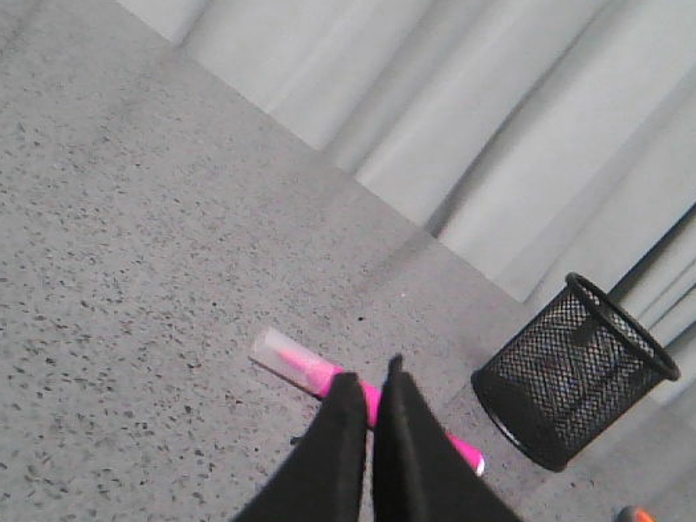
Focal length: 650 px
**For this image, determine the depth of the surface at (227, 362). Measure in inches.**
It's about 10.7 inches away.

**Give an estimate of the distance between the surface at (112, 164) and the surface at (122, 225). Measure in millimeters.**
Just about 52 millimeters.

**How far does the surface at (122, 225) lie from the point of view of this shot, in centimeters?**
Its depth is about 29.9 centimeters.

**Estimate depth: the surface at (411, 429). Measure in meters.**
Somewhere near 0.091 meters.

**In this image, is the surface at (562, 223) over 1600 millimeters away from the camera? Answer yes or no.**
no

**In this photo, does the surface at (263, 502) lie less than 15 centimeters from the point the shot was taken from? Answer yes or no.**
yes

